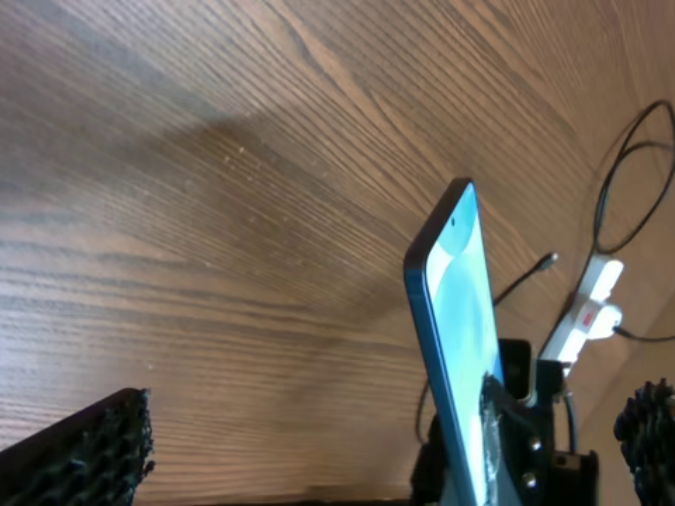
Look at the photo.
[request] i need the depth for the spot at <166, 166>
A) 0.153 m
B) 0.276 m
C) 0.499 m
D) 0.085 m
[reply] B
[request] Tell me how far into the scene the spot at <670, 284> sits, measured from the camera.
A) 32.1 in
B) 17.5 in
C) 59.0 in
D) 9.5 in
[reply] A
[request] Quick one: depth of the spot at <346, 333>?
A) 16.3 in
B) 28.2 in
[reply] A
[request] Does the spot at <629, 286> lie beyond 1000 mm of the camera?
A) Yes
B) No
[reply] B
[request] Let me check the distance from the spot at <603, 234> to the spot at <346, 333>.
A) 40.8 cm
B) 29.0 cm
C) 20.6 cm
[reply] A
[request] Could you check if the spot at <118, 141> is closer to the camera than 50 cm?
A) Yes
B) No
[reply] A
